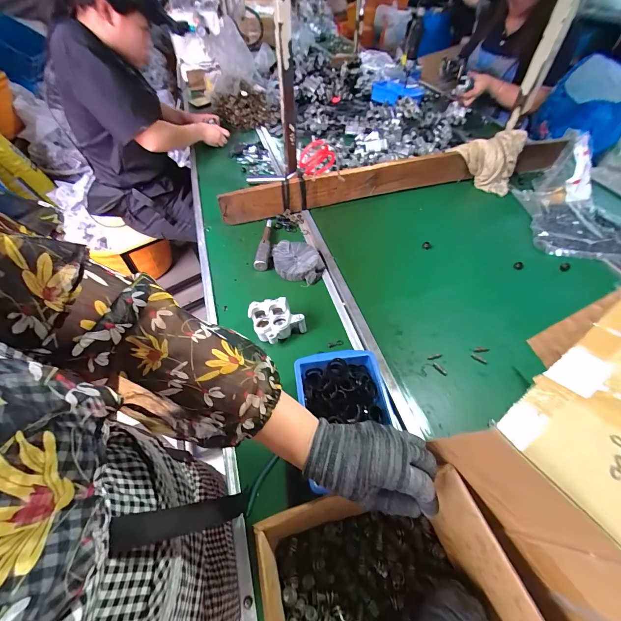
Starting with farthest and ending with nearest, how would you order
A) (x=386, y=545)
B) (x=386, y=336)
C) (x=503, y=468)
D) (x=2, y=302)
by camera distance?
(x=386, y=336) → (x=386, y=545) → (x=503, y=468) → (x=2, y=302)

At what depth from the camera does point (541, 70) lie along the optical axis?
797mm

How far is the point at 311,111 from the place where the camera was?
1.27m

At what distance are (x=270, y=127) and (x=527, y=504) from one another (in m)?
1.38

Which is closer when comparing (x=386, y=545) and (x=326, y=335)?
(x=386, y=545)

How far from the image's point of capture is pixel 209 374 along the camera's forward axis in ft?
0.90

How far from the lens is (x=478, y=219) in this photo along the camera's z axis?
87.7 centimetres

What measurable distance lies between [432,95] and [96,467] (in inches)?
69.40

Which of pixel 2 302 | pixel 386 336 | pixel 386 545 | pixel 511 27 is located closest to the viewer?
pixel 2 302

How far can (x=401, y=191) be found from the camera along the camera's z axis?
93.5 centimetres

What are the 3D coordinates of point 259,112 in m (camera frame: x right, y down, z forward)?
(-0.211, -0.822, 1.296)

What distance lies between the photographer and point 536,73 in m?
0.80

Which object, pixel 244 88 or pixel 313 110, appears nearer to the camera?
pixel 313 110

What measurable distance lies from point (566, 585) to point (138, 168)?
4.240 ft

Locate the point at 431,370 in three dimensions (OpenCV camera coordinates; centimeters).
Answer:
(22.1, 10.9, 56.9)

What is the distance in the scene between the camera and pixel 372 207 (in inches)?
35.26

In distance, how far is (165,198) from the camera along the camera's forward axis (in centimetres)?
113.1

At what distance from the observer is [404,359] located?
0.58 m

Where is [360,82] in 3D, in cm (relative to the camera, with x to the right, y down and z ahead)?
(24.5, -111.1, 151.8)

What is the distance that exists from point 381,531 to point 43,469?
36.3cm

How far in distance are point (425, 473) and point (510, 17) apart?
68.14 inches

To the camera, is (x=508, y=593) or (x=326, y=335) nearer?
(x=508, y=593)

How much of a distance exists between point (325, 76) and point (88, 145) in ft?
3.56
